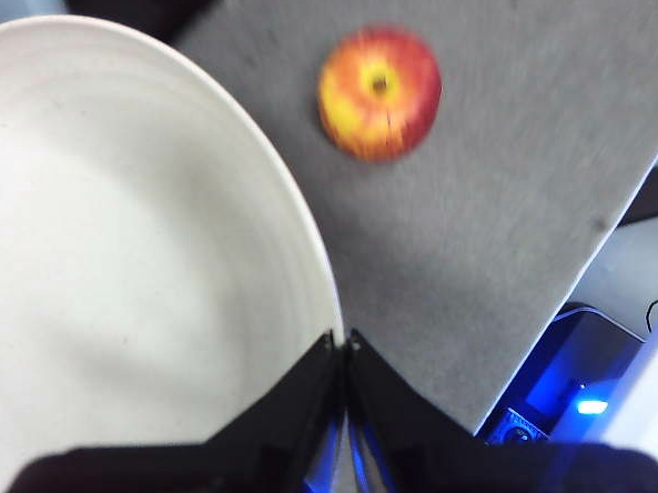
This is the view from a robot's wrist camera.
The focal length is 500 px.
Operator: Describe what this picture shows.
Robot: A close-up view from above shows part of a large white dish and a red and yellow apple on a grey surface, with dark gripper fingers at the bottom and a blue light glowing at the lower right.
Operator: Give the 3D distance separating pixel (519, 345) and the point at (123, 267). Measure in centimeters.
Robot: 22.3 centimetres
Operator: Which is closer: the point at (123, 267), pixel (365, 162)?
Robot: the point at (123, 267)
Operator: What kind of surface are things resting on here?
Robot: A flat grey surface
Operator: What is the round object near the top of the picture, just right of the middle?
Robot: A red and yellow apple
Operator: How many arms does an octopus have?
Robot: An octopus has eight arms.
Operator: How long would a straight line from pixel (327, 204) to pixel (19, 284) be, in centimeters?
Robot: 18.8 centimetres
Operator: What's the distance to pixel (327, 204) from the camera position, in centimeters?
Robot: 33.3 centimetres
